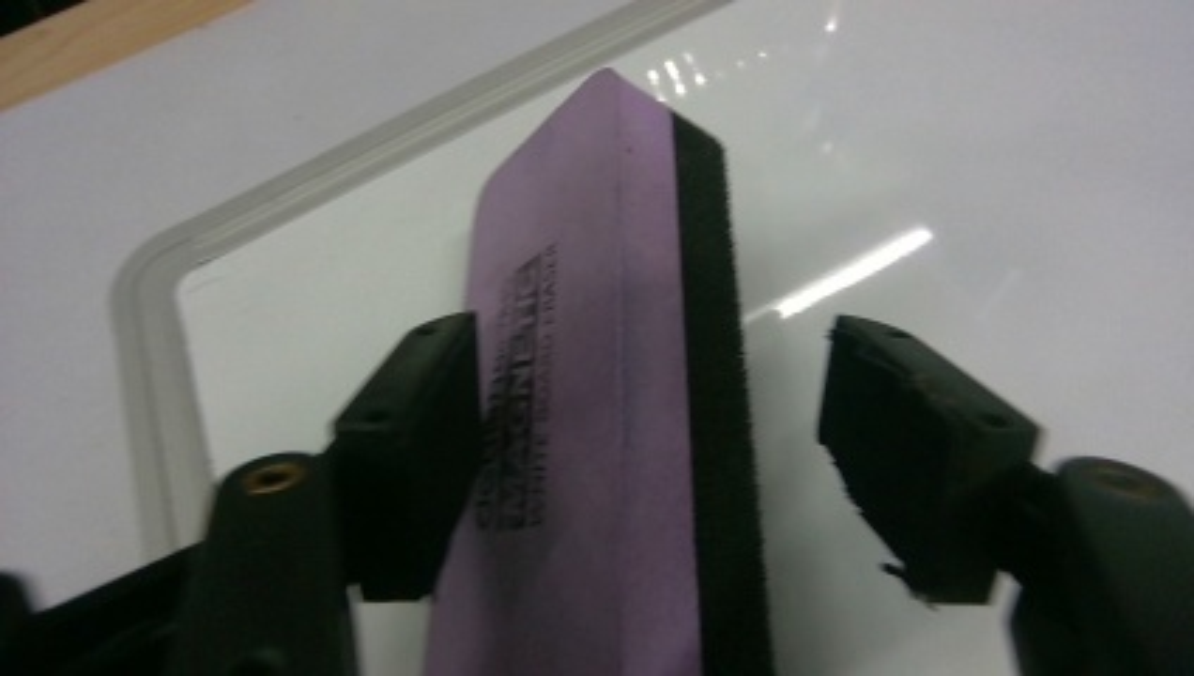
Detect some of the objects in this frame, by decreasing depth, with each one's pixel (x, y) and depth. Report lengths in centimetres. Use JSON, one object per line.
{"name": "clear plastic tray", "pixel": [1003, 187], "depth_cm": 14.4}
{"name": "purple whiteboard eraser", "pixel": [575, 550], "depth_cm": 8.5}

